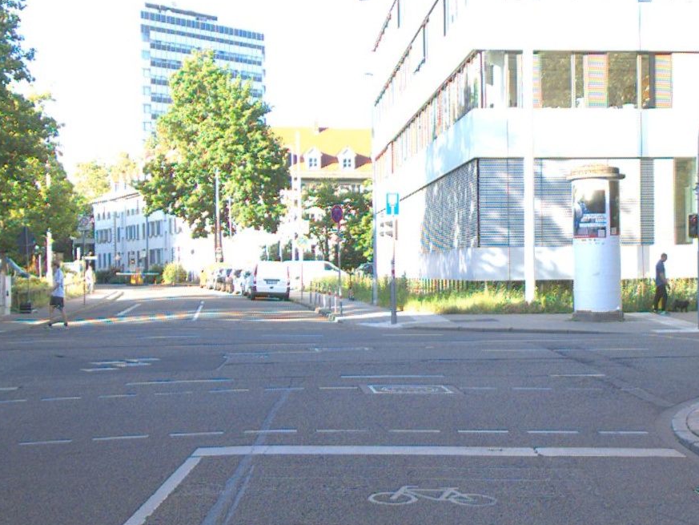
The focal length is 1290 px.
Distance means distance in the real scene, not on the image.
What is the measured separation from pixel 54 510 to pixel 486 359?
13.4 m

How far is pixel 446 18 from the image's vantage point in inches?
2190

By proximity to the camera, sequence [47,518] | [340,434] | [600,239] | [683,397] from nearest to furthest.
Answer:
[47,518]
[340,434]
[683,397]
[600,239]

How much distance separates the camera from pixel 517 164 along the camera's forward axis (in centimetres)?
4693

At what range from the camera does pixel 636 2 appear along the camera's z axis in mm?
47161

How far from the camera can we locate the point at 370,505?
864cm

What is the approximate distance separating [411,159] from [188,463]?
61644mm

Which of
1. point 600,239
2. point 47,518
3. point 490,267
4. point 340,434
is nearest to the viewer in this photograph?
point 47,518

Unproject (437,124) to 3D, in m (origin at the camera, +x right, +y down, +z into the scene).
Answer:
(4.07, -6.03, 59.29)

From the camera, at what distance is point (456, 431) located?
41.0 ft

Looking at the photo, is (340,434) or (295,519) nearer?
(295,519)

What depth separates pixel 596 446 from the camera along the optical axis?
454 inches

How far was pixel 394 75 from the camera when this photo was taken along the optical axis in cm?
7929

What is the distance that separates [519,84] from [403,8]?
93.0ft

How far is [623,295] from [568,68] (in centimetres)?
1803

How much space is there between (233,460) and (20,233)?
4806cm

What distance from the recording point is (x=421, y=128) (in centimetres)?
6453

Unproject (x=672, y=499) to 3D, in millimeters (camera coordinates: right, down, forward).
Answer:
(2253, 1578, 8880)

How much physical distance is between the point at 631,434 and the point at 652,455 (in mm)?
1285

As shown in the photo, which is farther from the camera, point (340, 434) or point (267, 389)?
point (267, 389)

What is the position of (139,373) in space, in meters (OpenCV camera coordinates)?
(-3.17, 1.61, 19.93)

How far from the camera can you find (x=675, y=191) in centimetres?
5587

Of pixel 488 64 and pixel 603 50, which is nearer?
pixel 603 50
